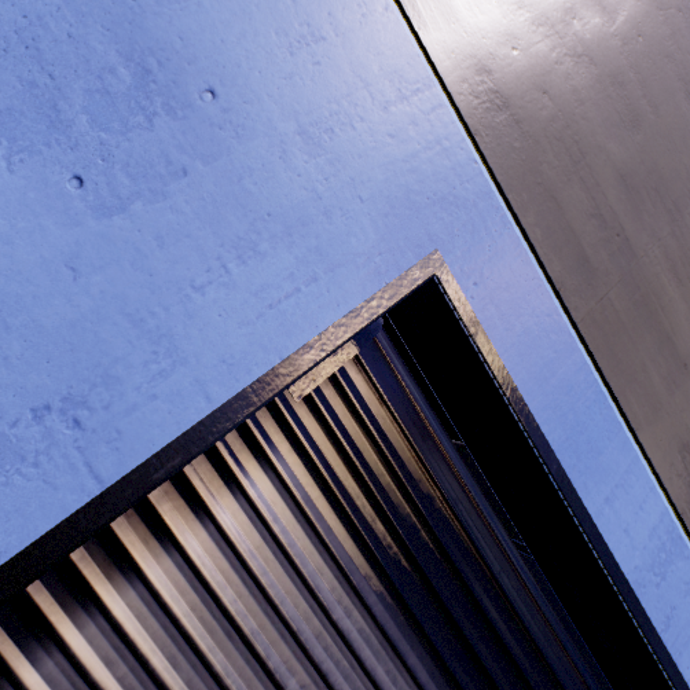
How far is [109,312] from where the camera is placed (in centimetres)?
116

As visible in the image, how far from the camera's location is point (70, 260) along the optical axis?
1.12m

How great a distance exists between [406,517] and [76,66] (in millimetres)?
1998

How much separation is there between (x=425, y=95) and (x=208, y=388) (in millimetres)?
1399

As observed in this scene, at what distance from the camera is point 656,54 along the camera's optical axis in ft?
8.07

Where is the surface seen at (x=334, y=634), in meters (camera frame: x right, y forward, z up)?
(-0.05, 1.79, -1.10)

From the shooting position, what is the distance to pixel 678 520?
2.26 meters

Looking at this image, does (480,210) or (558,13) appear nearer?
(480,210)

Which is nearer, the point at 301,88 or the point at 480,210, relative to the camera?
the point at 301,88

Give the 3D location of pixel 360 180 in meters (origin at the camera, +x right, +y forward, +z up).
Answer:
(0.05, 1.54, 0.60)

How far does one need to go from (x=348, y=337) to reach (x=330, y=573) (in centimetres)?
96

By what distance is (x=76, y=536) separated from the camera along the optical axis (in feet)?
3.64

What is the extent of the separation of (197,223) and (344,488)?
1177mm

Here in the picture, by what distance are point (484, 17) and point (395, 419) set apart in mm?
1816

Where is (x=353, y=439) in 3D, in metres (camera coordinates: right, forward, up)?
(0.03, 1.86, -0.38)

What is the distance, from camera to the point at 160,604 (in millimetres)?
1504

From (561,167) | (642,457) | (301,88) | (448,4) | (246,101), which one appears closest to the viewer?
(246,101)

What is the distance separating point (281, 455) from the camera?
1715 millimetres

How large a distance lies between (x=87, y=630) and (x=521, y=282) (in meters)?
1.98

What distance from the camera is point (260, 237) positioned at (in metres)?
1.36

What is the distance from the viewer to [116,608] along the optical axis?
56.8 inches

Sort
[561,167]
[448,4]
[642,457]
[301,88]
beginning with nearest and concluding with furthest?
[301,88], [448,4], [561,167], [642,457]
